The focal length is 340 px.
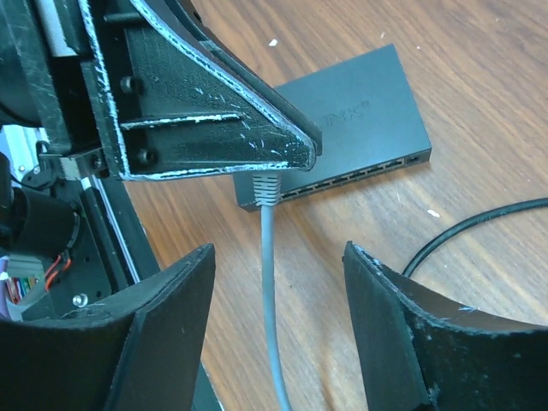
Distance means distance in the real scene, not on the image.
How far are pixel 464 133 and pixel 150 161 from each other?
0.783 feet

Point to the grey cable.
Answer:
[271,292]

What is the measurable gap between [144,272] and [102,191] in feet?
0.38

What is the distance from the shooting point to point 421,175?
0.27 m

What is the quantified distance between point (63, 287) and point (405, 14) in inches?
16.74

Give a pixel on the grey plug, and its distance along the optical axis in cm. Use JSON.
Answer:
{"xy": [267, 187], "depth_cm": 15.5}

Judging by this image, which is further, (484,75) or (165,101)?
(484,75)

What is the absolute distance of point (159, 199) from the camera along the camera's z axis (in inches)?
13.52

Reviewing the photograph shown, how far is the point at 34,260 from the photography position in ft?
1.21

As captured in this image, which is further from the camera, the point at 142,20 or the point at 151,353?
the point at 142,20

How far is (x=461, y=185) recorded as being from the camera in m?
0.26

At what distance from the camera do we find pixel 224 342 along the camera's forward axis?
0.934ft

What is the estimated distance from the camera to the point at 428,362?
6.7 cm

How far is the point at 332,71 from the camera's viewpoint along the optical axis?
287 millimetres

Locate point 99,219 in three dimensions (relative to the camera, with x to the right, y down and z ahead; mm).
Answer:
(-192, 9, 354)

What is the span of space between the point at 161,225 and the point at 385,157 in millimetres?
221

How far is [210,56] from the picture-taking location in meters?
0.13

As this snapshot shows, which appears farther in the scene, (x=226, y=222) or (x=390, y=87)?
(x=226, y=222)

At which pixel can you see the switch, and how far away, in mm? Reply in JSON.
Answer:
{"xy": [360, 112], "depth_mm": 270}

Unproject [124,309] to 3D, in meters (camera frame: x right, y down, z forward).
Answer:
(-0.036, 0.023, 0.078)
